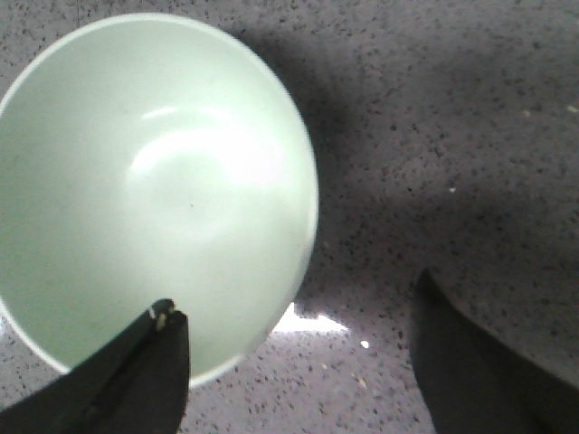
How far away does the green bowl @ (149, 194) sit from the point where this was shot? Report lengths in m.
about 0.214 m
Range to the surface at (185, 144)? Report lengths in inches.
about 8.3 in
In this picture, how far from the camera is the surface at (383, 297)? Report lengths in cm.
about 19.0 cm
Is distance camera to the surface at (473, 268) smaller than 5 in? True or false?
false
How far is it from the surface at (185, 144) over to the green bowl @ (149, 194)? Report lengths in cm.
about 3.1 cm
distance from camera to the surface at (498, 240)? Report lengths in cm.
about 18.1 cm
